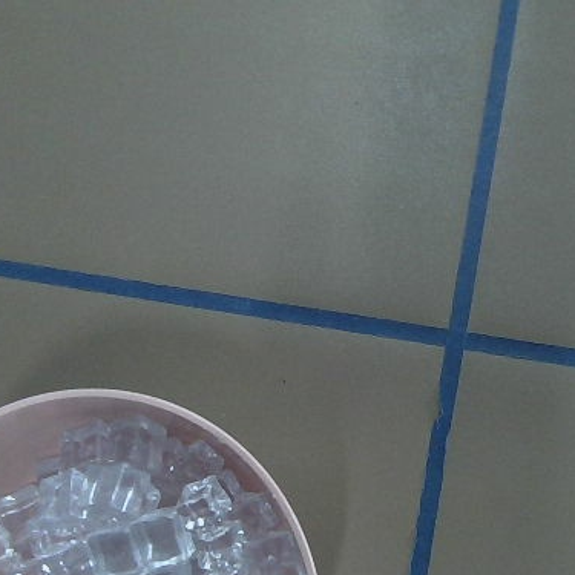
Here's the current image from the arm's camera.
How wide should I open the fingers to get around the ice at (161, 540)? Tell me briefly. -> I'd say 2.5 cm.
